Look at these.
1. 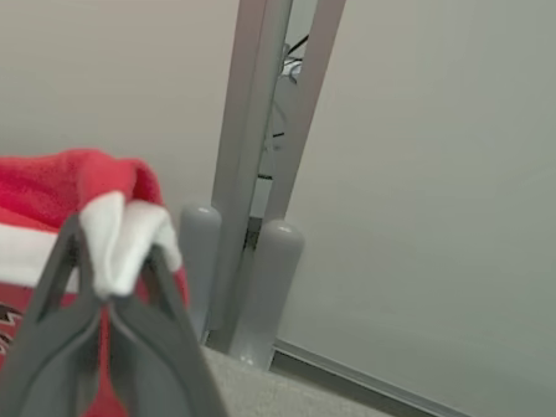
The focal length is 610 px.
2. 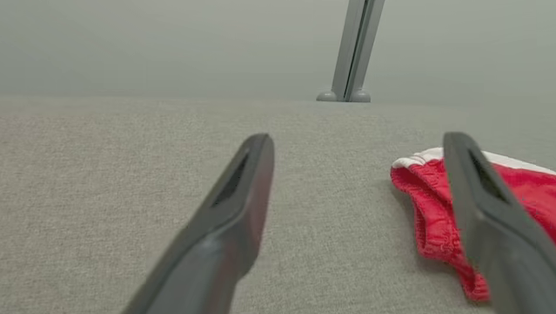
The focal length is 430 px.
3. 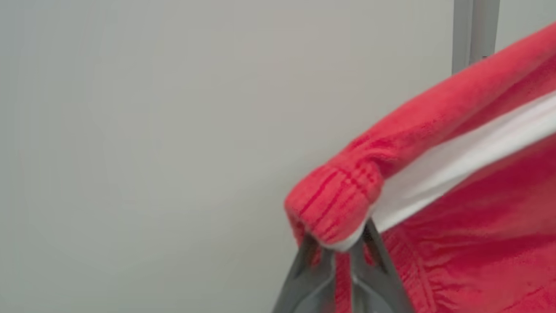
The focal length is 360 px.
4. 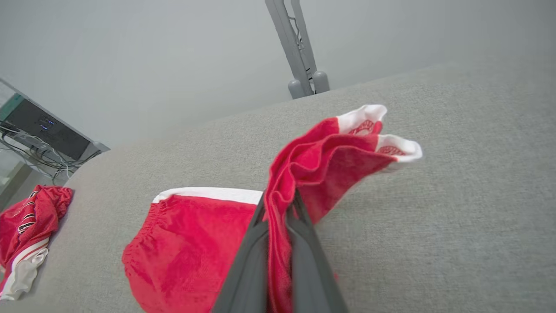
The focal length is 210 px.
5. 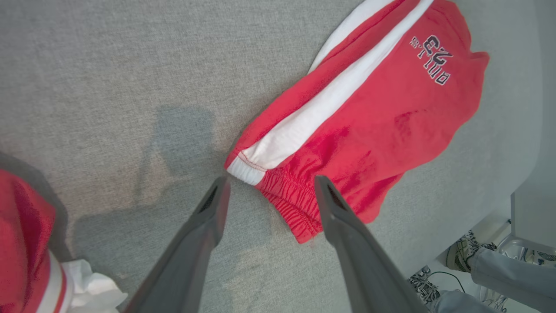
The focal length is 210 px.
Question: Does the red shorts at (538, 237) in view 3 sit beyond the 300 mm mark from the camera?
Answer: No.

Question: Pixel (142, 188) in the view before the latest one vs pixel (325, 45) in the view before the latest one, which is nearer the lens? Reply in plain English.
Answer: Looks like pixel (142, 188) in the view before the latest one.

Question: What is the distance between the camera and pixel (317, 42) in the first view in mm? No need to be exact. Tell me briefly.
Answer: About 444 mm.

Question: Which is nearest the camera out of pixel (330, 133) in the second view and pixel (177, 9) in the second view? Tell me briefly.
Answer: The nearer one is pixel (330, 133) in the second view.

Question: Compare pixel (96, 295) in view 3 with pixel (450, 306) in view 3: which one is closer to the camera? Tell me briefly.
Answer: Pixel (450, 306) in view 3 is nearer.

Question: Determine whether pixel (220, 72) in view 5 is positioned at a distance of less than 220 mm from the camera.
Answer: Yes.

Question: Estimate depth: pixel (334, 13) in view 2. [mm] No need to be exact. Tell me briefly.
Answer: Around 700 mm.

